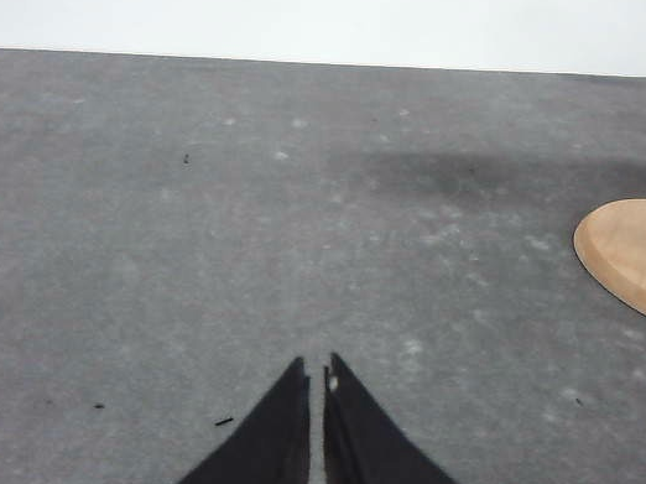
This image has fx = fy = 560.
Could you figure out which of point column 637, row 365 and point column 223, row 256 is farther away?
point column 223, row 256

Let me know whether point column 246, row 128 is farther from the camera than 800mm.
no

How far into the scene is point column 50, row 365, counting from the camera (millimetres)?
266

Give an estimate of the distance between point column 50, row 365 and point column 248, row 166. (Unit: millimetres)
232

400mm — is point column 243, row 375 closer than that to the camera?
yes

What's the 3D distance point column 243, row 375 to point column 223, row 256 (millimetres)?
99

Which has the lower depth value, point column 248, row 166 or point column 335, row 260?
point column 335, row 260

